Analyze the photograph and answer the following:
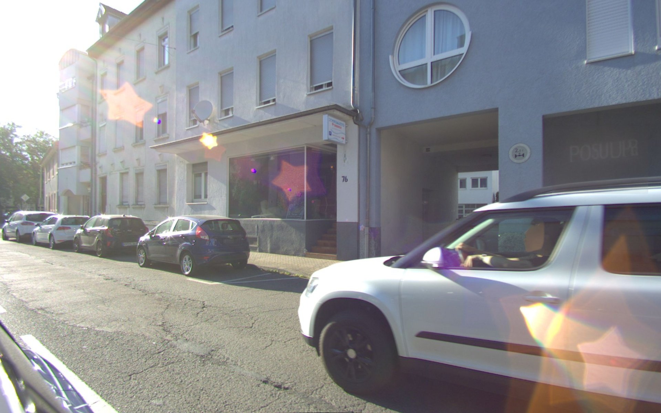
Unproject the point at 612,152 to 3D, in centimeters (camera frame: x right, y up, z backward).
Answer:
(626, 112, -747)

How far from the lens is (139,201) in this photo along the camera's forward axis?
18.1m

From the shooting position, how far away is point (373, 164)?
9.32 meters

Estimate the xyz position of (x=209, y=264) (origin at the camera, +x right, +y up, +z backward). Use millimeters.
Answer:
(-2731, -1367, -8122)

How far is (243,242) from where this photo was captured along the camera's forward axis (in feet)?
29.3

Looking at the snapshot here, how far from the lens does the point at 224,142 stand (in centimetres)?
1183

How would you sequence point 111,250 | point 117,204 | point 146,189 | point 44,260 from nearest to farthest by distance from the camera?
point 111,250, point 44,260, point 146,189, point 117,204

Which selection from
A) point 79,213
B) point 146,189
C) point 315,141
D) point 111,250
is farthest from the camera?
point 79,213

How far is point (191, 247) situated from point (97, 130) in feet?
60.7

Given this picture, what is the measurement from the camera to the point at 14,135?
62.5 m

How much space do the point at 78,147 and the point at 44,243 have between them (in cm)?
1041

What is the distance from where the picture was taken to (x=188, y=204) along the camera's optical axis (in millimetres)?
15116

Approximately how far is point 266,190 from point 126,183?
9.29m

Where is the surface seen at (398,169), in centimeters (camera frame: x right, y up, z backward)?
(241, 116, -1136)

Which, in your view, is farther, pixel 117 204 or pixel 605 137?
pixel 117 204

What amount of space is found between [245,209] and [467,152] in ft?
27.9

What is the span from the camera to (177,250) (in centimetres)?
854

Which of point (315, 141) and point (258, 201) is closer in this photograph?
point (315, 141)

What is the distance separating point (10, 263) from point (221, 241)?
9.04 m

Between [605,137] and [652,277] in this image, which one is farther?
[605,137]

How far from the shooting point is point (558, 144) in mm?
8214

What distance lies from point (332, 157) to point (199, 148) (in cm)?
515

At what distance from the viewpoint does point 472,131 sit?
1034cm
